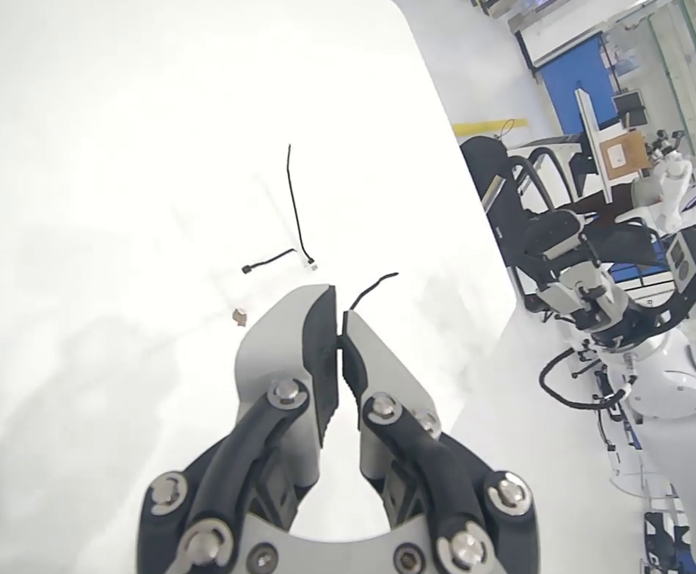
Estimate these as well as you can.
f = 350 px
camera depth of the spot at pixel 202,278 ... 0.8 feet
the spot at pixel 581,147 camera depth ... 7.0 feet
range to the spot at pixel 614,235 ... 4.1 feet
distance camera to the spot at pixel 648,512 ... 13.1 feet
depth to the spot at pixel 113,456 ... 0.6 feet
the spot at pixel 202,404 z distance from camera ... 0.7 feet
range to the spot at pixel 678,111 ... 14.0 feet
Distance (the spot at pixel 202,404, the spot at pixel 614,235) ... 4.8 feet
